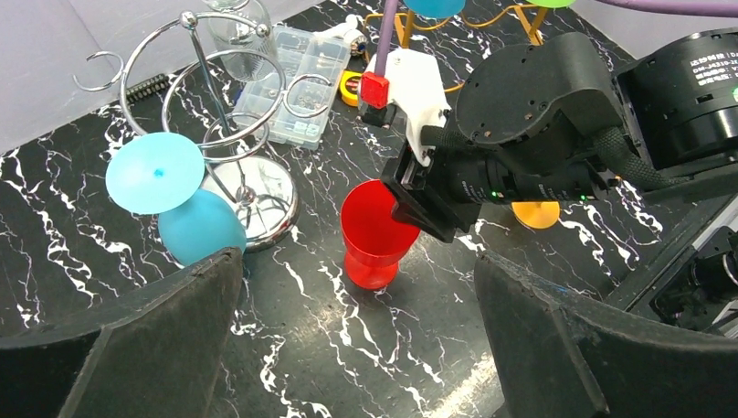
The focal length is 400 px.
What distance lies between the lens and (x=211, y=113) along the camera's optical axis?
2.058 ft

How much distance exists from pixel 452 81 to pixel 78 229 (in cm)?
62.6

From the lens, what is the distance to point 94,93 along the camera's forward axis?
0.59 m

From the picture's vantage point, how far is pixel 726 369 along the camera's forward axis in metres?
0.05

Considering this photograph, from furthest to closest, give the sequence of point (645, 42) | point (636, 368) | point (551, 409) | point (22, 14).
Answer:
point (645, 42), point (22, 14), point (551, 409), point (636, 368)

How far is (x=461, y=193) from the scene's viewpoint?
302 mm

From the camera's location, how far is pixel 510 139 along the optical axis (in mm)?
199

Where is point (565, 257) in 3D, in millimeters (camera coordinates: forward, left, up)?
(577, -287, -71)

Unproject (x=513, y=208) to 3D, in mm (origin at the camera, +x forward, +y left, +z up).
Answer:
(600, -219, 1)

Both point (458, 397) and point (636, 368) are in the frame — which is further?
point (458, 397)

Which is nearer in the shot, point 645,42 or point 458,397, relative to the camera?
point 458,397

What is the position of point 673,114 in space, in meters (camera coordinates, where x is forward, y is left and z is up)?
(0.208, -0.160, 0.049)

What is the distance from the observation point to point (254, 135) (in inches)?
24.21

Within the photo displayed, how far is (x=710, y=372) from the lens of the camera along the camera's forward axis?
0.166 ft

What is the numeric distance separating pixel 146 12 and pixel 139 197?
1.296ft

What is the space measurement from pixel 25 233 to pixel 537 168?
0.64 metres

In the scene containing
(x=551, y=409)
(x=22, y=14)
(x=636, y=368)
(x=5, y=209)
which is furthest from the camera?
(x=5, y=209)

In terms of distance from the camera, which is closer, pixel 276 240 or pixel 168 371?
pixel 168 371

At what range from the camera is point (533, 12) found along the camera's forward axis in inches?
31.12

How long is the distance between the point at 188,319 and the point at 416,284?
0.46 m

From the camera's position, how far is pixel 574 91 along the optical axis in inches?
7.16

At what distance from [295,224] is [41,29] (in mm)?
403

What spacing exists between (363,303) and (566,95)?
399 mm
